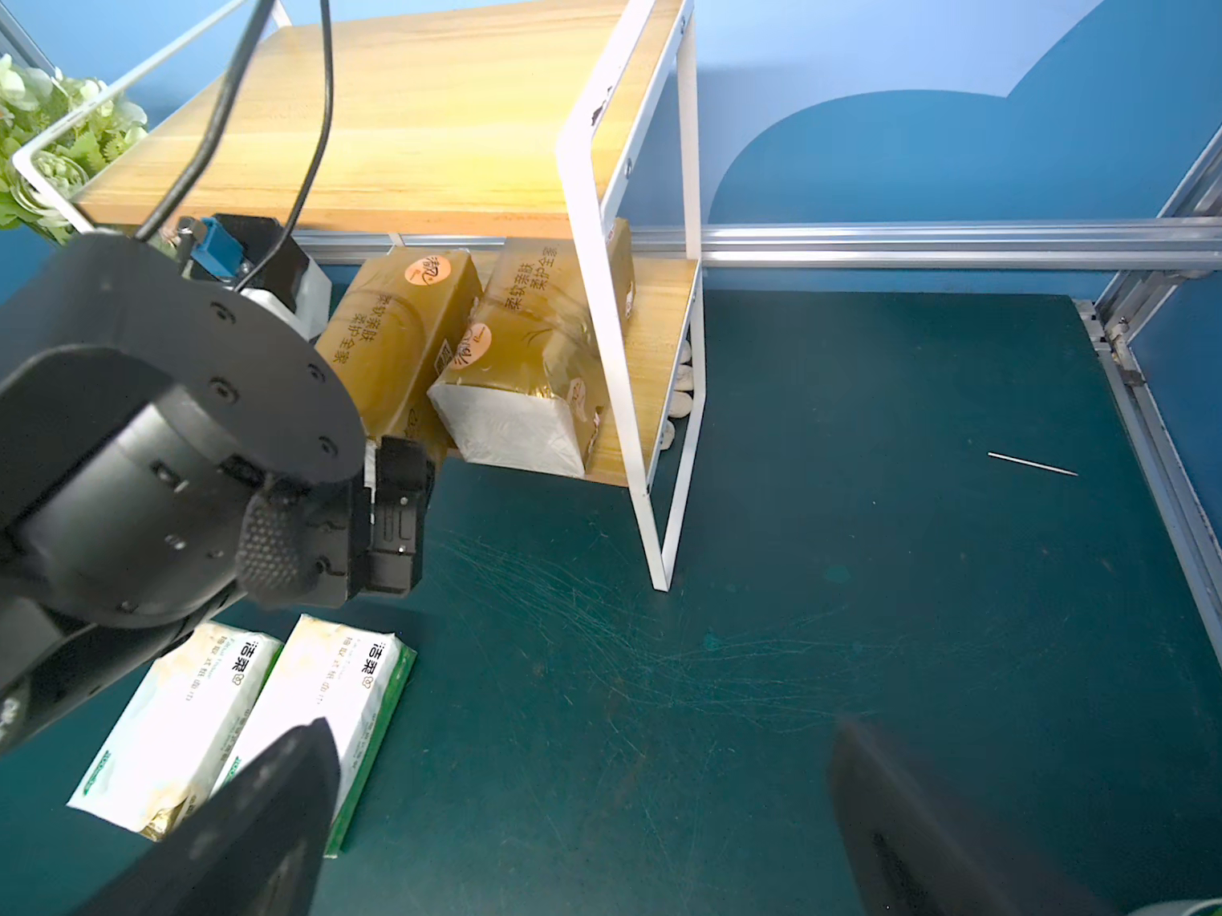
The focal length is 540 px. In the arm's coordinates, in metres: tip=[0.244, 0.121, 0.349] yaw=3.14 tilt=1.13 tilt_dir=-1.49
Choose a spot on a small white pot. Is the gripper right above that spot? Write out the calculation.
Small white pot: at (1177, 910)
Going straight down, the gripper lands at: (664, 869)
Offset right in the image ≈ 0.251 m
Offset up in the image ≈ -0.019 m
Image right, in the arm's axes = (cos(yaw), sin(yaw)) = (cos(3.14), sin(3.14)) = (-1.000, 0.002)
Image up, in the arm's axes = (-sin(yaw), cos(yaw)) = (-0.002, -1.000)
Move = offset right × image right + offset up × image up = 0.251 × (-1.000, 0.002) + (-0.019) × (-0.002, -1.000) = (-0.251, 0.020) m
New position = tip + move = (0.244, 0.121) + (-0.251, 0.020) = (-0.007, 0.141) m
Length of the move = √((-0.251)² + 0.020²) = 0.252 m
Lined up (within 0.02 m)? 0.252 ≥ 0.02, so no
